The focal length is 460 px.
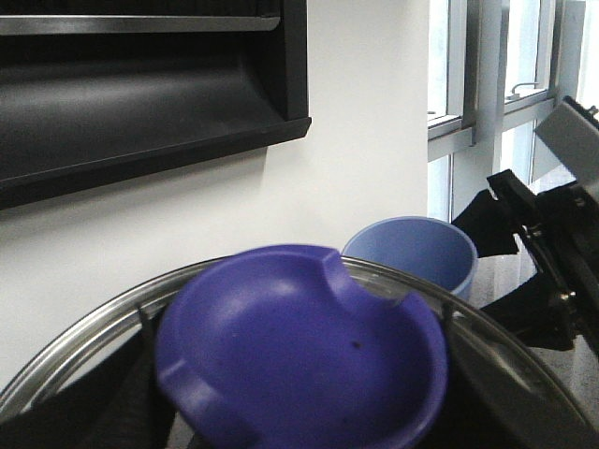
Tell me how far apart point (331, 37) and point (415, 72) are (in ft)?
0.717

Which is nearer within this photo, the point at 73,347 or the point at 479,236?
the point at 73,347

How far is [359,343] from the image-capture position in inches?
4.22

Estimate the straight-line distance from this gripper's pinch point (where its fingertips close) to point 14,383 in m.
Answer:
0.090

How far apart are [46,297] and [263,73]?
0.309 metres

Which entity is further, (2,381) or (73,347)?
(2,381)

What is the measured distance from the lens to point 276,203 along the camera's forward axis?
2.002 ft

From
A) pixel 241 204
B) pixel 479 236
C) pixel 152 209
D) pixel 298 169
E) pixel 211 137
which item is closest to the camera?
pixel 479 236

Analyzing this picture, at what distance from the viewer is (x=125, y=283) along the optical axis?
476 millimetres

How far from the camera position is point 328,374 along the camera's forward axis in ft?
0.336

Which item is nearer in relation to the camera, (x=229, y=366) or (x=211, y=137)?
(x=229, y=366)

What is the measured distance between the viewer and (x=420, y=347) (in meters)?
0.100

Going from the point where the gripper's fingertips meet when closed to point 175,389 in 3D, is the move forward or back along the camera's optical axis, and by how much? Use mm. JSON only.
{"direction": "back", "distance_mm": 28}

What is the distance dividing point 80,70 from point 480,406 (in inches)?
15.92

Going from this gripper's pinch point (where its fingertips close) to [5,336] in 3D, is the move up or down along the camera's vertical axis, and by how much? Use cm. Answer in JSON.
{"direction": "down", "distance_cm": 8.0}

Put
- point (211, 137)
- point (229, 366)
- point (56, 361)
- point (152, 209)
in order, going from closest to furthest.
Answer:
point (229, 366) < point (56, 361) < point (211, 137) < point (152, 209)

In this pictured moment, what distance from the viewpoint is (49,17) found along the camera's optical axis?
1.078ft

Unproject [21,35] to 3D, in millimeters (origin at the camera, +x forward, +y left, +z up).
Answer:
(350, 210, 129)

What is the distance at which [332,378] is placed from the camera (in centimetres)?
10.1

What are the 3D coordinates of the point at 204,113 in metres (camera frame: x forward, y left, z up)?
(0.456, 0.094, 0.091)

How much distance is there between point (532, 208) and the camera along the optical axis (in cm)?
30.5

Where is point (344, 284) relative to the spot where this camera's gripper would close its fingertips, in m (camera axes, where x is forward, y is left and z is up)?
(0.002, -0.012, 0.013)

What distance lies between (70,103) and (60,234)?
0.398 feet

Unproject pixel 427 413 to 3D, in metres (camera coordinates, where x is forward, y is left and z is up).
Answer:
(0.087, -0.024, -0.039)

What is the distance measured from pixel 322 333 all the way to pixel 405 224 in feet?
0.789

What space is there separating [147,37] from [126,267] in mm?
225

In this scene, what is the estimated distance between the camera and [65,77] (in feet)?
1.253
